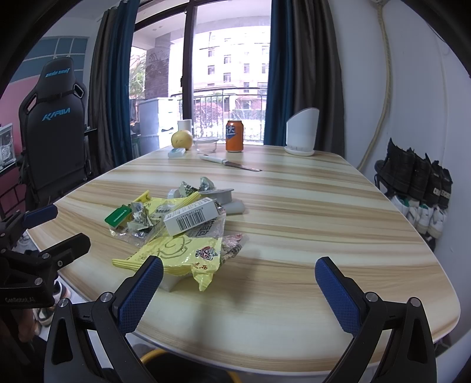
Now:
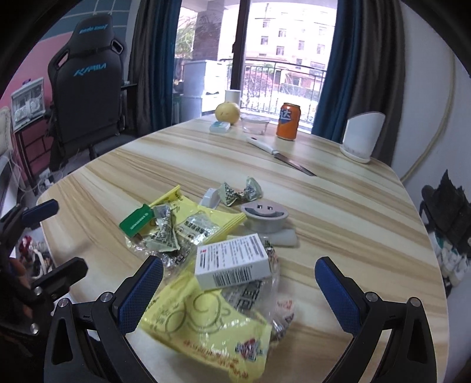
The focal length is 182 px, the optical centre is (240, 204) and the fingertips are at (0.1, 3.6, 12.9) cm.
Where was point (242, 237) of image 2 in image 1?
[196, 201]
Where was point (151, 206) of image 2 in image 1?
[128, 205]
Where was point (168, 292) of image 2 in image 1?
[146, 247]
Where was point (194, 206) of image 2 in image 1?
[161, 200]
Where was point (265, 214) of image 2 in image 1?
[215, 192]
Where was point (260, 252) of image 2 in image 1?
[207, 200]
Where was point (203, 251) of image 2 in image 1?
[169, 214]
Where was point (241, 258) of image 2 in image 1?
[195, 206]
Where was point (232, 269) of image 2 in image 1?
[188, 212]
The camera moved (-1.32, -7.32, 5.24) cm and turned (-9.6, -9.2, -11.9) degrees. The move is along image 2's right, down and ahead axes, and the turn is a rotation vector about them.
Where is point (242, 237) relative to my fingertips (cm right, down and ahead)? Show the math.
In image 1: (196, 201)
Lens distortion: small
With the camera's turn undone = (196, 201) rotated by (9.6, 9.2, 11.9) degrees = (230, 165)
Shift in y = 165 − 237 = -72 px
Pixels from centre = 165 − 204 = -39 px
Depth = (focal length × move down − pixels from centre × move ahead) ÷ shift = (182 × (-7.32) − (-39) × 5.24) ÷ (-72) = (-1332.24 − (-204.36)) ÷ (-72) = -1127.88 ÷ (-72) = 15.7 cm
Right of the camera = (x − centre x) × depth ÷ focal length = (242 − 240) × 15.7 ÷ 182 = 0.2 cm
Down from the camera = (y − centre y) × depth ÷ focal length = (237 − 204) × 15.7 ÷ 182 = 2.8 cm
From the fingertips = (right, down, depth) − fingertips = (0.2, 2.8, 15.7) − (0.1, 3.6, 12.9) = (0.1, -0.8, 2.8) cm
Between the fingers? no
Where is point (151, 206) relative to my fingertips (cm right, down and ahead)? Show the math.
In image 1: (128, 205)
Lens distortion: large, but it has little effect on this depth
With the camera's turn undone = (128, 205) rotated by (9.6, 9.2, 11.9) degrees = (168, 156)
Shift in y = 156 − 206 = -50 px
Pixels from centre = 156 − 204 = -48 px
Depth = (focal length × move down − pixels from centre × move ahead) ÷ shift = (182 × (-7.32) − (-48) × 5.24) ÷ (-50) = (-1332.24 − (-251.52)) ÷ (-50) = -1080.72 ÷ (-50) = 21.6 cm
Right of the camera ≈ -11.5 cm
Down from the camera ≈ 0.2 cm
From the fingertips = (right, down, depth) − fingertips = (-11.5, 0.2, 21.6) − (0.1, 3.6, 12.9) = (-11.6, -3.4, 8.7) cm
Between the fingers? no
